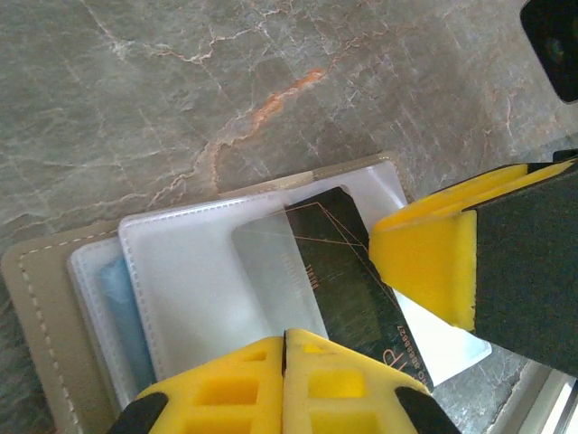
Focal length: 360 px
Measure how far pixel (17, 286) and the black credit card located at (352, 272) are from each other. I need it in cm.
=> 9.8 cm
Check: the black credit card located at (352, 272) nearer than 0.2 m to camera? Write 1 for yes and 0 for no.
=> 1
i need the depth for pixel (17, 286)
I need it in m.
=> 0.082 m
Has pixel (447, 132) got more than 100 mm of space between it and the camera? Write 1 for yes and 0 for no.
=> 1
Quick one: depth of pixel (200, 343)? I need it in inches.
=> 3.9 in
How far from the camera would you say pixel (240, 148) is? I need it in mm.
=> 128 mm
